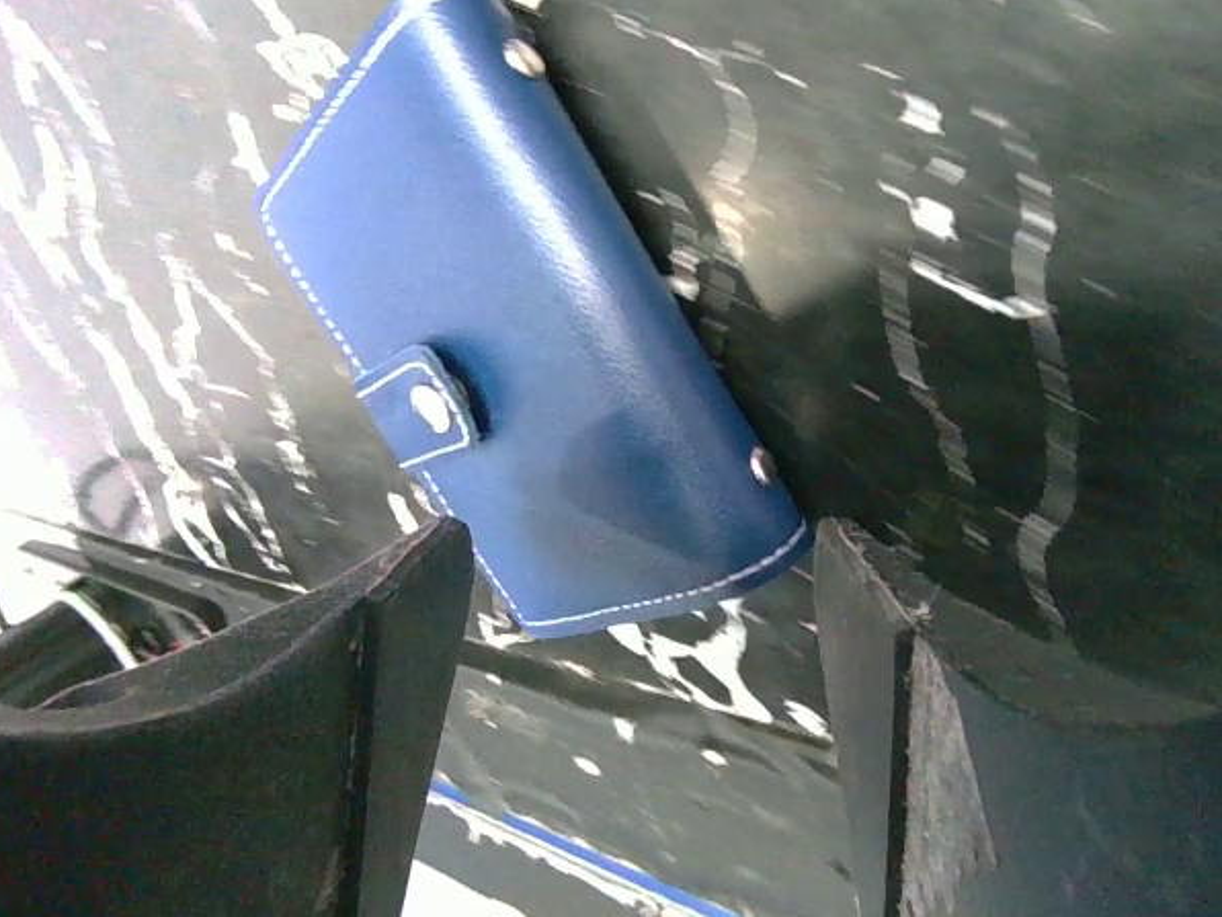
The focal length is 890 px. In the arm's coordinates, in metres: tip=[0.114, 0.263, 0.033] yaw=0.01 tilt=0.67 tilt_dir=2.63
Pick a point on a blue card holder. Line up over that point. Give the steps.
Blue card holder: pixel (540, 392)
Where the gripper would land: (648, 529)
Error right in the picture: about -0.021 m
Error up in the picture: about 0.020 m
Picture right, in the arm's axes = (cos(yaw), sin(yaw)) = (cos(0.01), sin(0.01)) = (1.000, 0.010)
Picture up, in the arm's axes = (-sin(yaw), cos(yaw)) = (-0.010, 1.000)
Move = error right * picture right + error up * picture up = -0.021 * (1.000, 0.010) + 0.020 * (-0.010, 1.000) = (-0.021, 0.020) m
Target = tip + move = (0.114, 0.263) + (-0.021, 0.020) = (0.093, 0.283) m
Distance to move = sqrt((-0.021)^2 + 0.020^2) = 0.029 m
Lined up already (within 0.02 m)? 0.029 >= 0.02, so no
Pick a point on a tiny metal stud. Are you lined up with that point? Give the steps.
Tiny metal stud: pixel (521, 56)
Where the gripper would land: (648, 529)
Error right in the picture: about -0.028 m
Error up in the picture: about 0.071 m
Picture right, in the arm's axes = (cos(yaw), sin(yaw)) = (cos(0.01), sin(0.01)) = (1.000, 0.010)
Picture up, in the arm's axes = (-sin(yaw), cos(yaw)) = (-0.010, 1.000)
Move = error right * picture right + error up * picture up = -0.028 * (1.000, 0.010) + 0.071 * (-0.010, 1.000) = (-0.029, 0.071) m
Target = tip + move = (0.114, 0.263) + (-0.029, 0.071) = (0.085, 0.334) m
Distance to move = sqrt((-0.029)^2 + 0.071^2) = 0.077 m
Lined up (within 0.02 m)? 0.077 >= 0.02, so no
